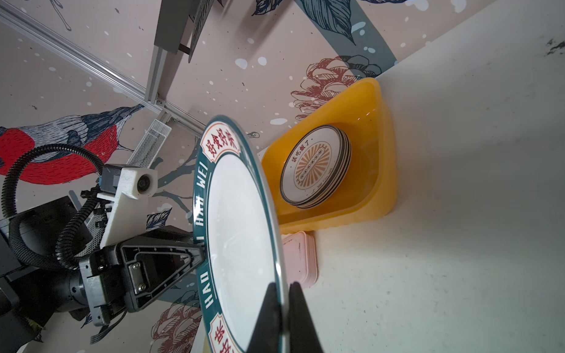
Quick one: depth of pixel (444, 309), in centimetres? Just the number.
21.2
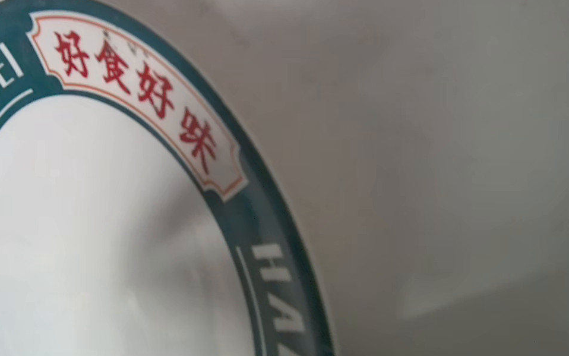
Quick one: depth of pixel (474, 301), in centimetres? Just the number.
8.9
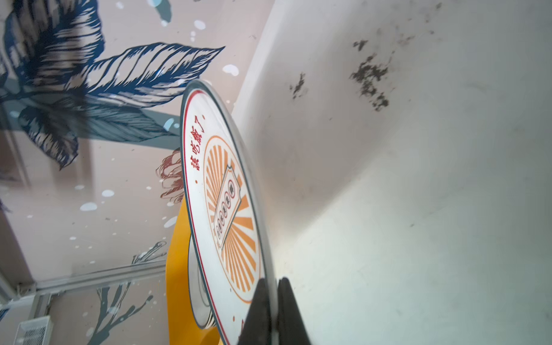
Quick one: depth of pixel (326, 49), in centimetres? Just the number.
20.6
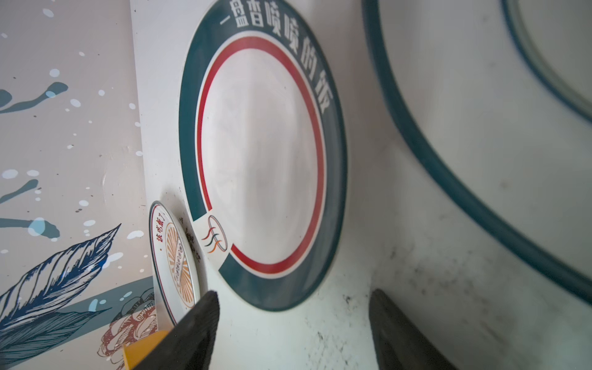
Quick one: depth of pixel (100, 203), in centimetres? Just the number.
37.9
